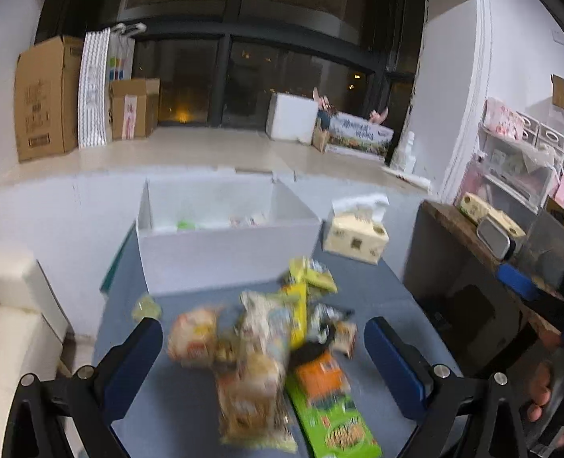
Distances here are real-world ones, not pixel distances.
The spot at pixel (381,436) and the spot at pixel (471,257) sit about 1.259 m from each other.
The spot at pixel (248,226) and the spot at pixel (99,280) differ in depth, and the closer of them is the spot at pixel (248,226).
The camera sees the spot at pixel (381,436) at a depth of 0.209 m.
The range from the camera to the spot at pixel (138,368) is 0.071 m.
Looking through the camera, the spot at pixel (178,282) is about 0.346 m away.
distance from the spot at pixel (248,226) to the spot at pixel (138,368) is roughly 0.280 m
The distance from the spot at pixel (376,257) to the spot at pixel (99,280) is 0.758 m.
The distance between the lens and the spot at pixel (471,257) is 1.055 m.
